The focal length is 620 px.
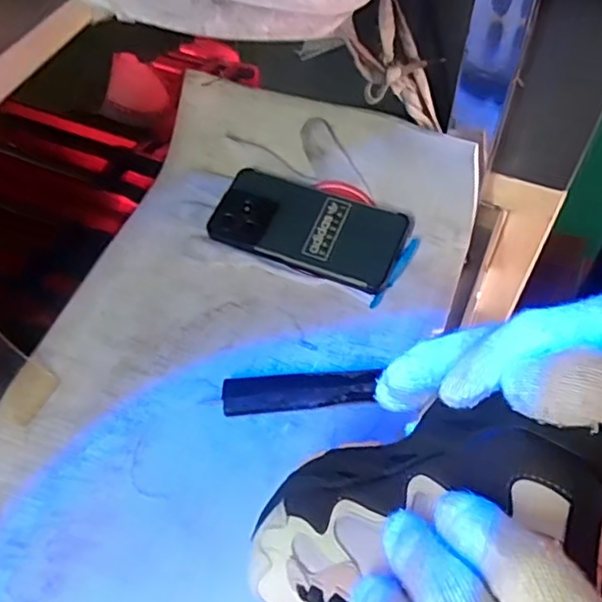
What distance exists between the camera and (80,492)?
0.447 m

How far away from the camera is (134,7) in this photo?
0.285m

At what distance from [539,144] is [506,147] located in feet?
0.089

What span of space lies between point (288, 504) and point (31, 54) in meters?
0.315

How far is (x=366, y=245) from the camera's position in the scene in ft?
1.714

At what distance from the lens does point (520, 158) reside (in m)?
0.537

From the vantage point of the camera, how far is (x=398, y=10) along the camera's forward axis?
390 mm

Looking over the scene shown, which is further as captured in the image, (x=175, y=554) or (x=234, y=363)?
(x=234, y=363)

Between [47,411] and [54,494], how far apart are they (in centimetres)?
6.3

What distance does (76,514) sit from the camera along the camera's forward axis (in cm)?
43.9

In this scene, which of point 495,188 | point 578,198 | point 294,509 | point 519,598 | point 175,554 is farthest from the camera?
point 578,198

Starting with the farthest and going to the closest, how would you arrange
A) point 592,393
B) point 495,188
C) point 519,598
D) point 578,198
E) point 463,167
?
1. point 578,198
2. point 495,188
3. point 463,167
4. point 592,393
5. point 519,598

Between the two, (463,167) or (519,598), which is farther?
(463,167)

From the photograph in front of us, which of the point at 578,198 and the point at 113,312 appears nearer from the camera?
the point at 113,312

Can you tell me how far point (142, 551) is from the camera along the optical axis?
427 mm

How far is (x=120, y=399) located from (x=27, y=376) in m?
0.075

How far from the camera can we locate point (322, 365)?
1.606 feet

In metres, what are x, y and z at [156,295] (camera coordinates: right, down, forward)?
(-0.121, -0.005, 0.530)

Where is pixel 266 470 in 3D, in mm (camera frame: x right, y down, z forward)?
(-24, 120, 455)

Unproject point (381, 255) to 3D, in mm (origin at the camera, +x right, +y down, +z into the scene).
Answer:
(67, -38, 517)

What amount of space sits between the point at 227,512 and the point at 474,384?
0.244 m

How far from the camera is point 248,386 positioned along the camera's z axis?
47.4 cm

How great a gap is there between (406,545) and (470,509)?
1.13 inches
